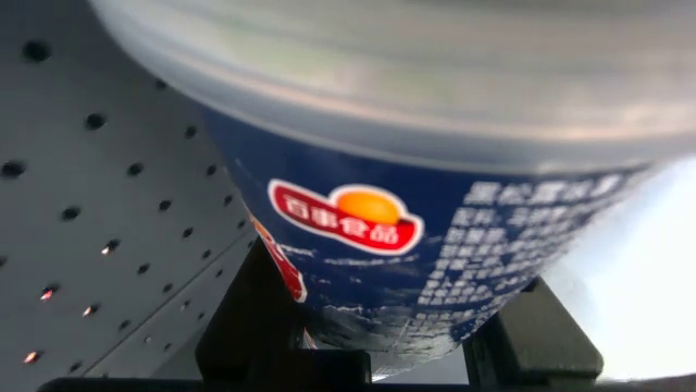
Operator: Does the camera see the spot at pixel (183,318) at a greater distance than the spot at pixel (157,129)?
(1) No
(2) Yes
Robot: 2
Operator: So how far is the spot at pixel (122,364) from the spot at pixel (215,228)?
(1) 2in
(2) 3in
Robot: 2
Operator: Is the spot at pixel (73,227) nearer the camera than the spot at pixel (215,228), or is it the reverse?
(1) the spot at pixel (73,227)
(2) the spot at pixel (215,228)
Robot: 1
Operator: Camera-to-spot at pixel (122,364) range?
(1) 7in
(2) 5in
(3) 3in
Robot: 1
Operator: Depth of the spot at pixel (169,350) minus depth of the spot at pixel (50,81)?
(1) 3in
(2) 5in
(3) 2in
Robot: 2
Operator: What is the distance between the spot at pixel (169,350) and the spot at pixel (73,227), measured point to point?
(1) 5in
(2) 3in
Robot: 1
